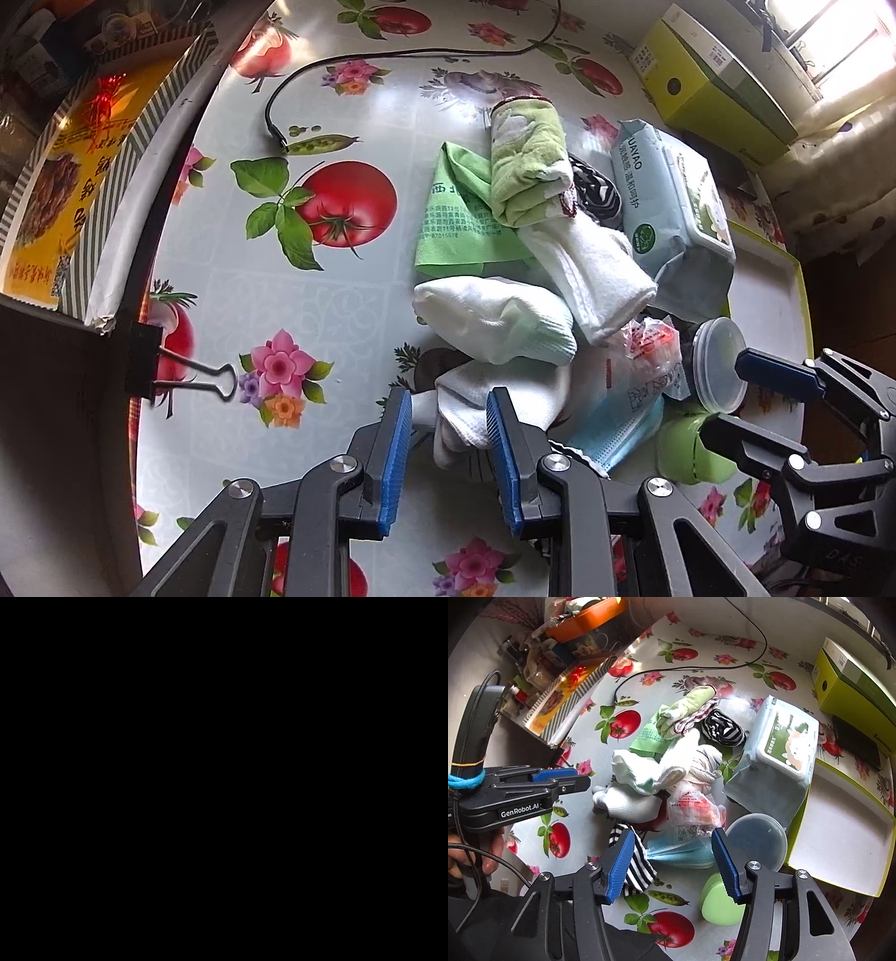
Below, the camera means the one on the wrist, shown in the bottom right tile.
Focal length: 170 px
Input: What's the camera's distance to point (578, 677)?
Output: It's roughly 42.4 centimetres from the lens.
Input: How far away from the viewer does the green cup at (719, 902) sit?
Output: Close to 13.5 centimetres.
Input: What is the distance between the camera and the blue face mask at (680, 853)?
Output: Approximately 19.1 centimetres.
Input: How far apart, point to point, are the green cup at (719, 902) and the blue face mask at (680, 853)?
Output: Somewhere around 7.5 centimetres.
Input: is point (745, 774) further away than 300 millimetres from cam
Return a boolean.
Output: false
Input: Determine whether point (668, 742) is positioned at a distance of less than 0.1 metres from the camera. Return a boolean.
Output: false
